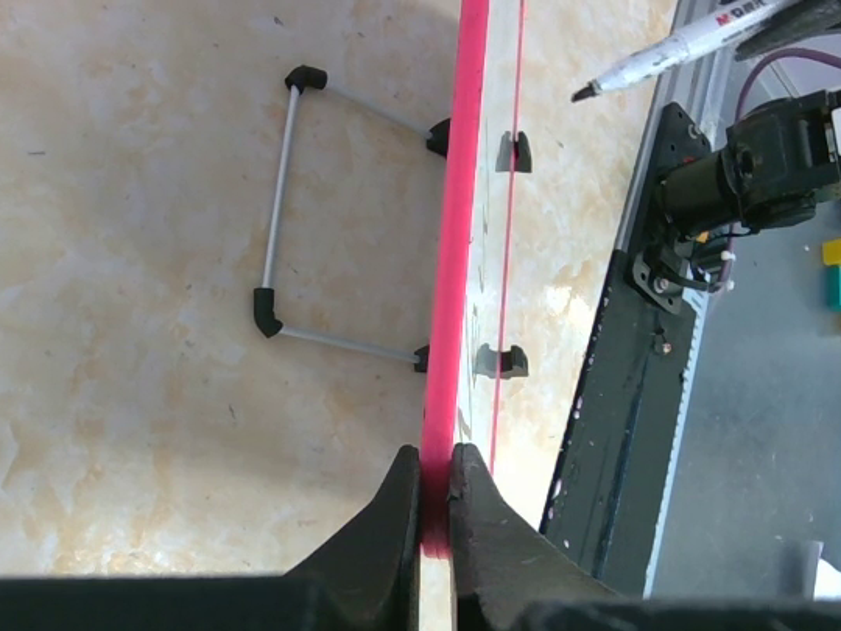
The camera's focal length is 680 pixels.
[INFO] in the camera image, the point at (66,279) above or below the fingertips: above
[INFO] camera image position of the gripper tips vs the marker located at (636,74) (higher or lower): lower
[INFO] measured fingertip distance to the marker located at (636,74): 13 cm
